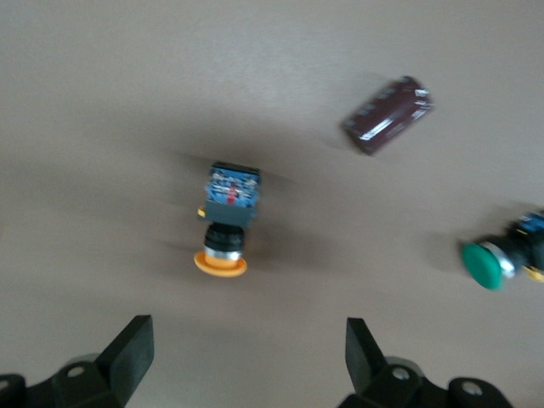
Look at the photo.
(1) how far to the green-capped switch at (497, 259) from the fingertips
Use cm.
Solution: About 19.5 centimetres.
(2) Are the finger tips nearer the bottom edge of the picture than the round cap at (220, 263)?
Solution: Yes.
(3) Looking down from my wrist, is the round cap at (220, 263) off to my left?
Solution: Yes.
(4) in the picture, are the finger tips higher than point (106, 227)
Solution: No.
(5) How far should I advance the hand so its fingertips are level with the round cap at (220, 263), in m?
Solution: Something like 0.074 metres.
